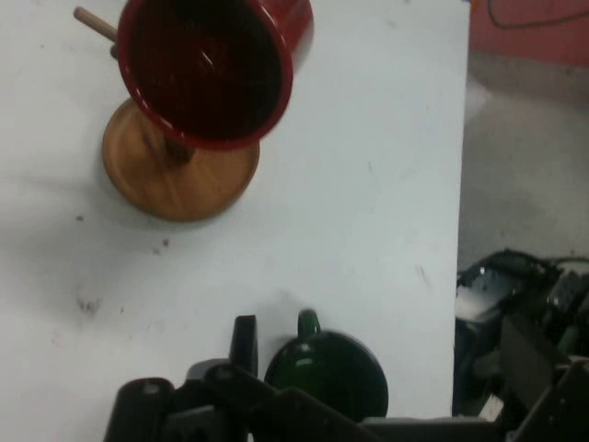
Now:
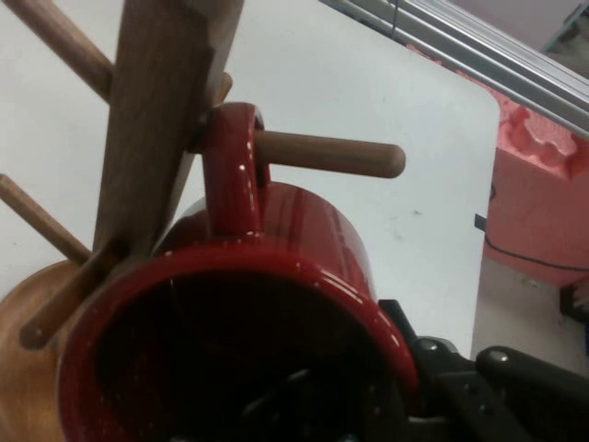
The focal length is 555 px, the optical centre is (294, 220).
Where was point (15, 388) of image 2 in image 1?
[131, 174]
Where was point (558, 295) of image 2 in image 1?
out of view
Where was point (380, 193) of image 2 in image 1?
out of view
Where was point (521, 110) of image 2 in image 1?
out of view
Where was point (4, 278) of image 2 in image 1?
[102, 114]
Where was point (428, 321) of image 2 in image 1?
[424, 81]
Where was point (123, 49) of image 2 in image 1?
out of view
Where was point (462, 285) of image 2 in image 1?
[451, 48]
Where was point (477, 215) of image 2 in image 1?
out of view
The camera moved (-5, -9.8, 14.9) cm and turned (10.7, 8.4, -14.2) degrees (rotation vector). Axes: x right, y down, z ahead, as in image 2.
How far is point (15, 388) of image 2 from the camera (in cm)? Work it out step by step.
Match in image 1: (131, 174)
Lens distortion: small
Without the rotation = (131, 174) rotated by (-10.7, -8.4, 14.2) degrees = (44, 226)
Disparity in y = 226 − 388 = -162 px
Pixels from centre = 226 − 220 = 6 px
Depth = (focal length × move down − pixels from centre × move ahead) / disparity = (555 × (-9.8) − 6 × 14.9) / (-162) = (-5439 − 89.4) / (-162) = -5528.4 / (-162) = 34.1 cm
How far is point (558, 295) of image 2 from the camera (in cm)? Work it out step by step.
Match in image 1: out of view, so can't triangulate
Estimated depth ≈ 135.9 cm
